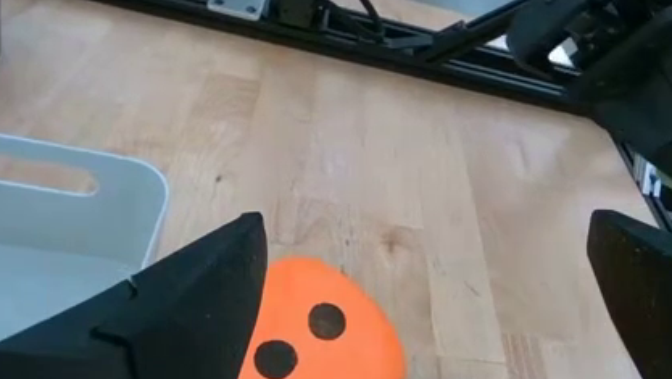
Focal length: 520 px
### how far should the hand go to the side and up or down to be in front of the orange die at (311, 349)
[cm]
left by 4 cm; down by 10 cm

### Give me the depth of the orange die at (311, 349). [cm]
21 cm

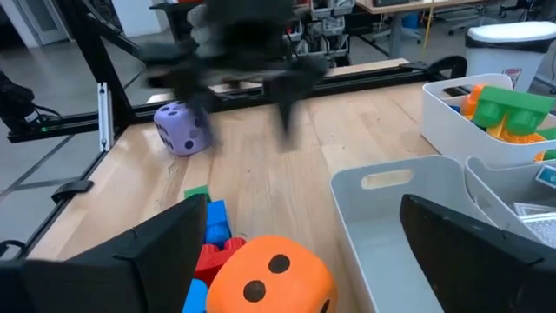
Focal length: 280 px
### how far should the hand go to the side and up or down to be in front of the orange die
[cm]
left by 2 cm; down by 10 cm

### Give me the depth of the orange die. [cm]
21 cm

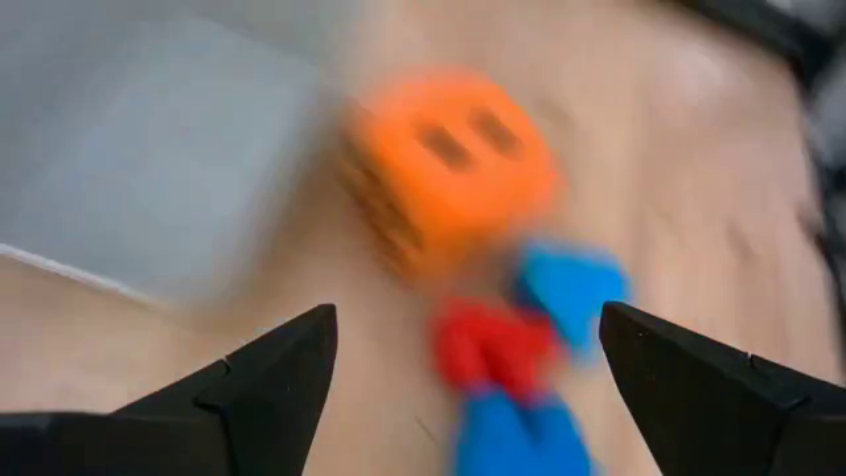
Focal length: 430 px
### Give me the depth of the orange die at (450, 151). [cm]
19 cm

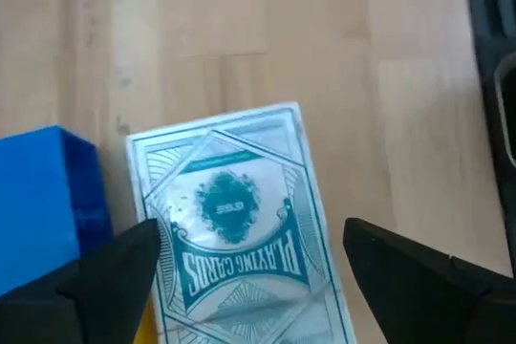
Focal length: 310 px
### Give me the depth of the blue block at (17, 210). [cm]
9 cm

